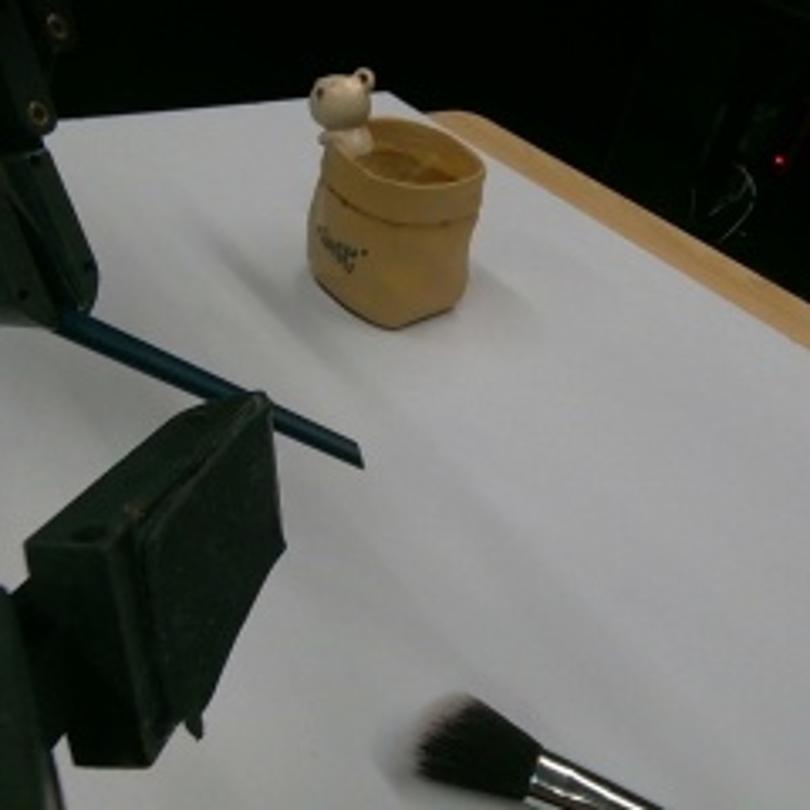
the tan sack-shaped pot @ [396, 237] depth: 32.8 cm
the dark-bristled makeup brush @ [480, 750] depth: 19.2 cm
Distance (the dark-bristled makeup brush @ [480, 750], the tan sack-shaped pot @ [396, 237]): 21.8 cm
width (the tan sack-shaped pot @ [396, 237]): 8.0 cm
